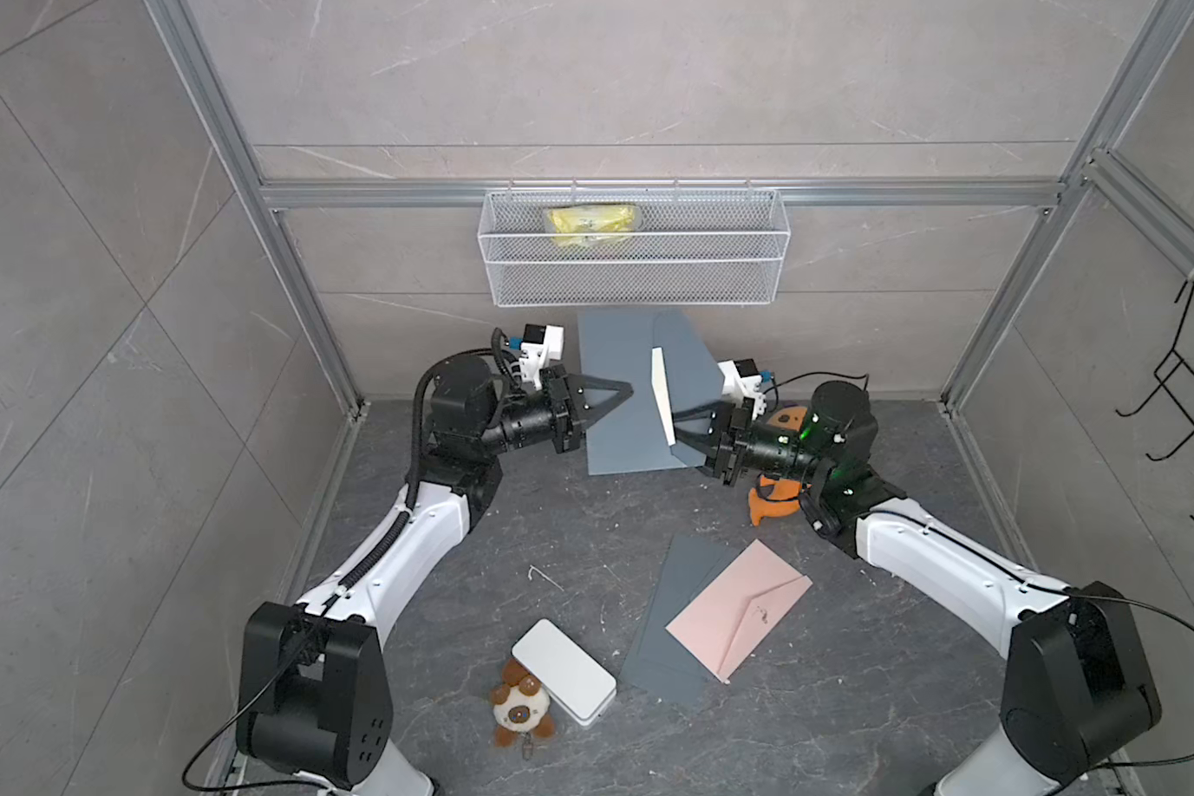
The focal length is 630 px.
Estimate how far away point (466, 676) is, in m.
0.890
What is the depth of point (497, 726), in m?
0.835
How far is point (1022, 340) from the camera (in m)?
1.089
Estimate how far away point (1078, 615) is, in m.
0.499
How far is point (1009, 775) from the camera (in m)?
0.549
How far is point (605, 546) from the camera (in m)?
1.022
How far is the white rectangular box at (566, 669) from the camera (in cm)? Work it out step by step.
Physical size ≈ 16.9 cm
Edges: (521, 624), (611, 714)
Apparent size = √((611 − 521)² + (714 − 624)²) = 127 px
Depth = focal length × physical size / apparent size = 630 × 16.9 / 127 = 83.8 cm
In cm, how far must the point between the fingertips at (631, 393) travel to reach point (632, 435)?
5.7
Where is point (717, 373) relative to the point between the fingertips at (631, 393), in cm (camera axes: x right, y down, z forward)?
10.2, -2.5, 1.4
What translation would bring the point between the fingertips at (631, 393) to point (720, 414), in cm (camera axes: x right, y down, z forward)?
9.8, 2.8, -3.8
